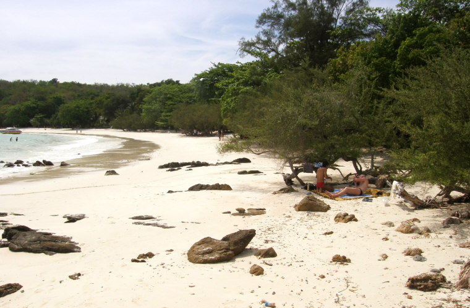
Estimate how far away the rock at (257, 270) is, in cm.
519.9
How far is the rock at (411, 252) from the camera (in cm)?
566.8
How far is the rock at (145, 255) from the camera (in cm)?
610.2
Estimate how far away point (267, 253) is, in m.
5.836
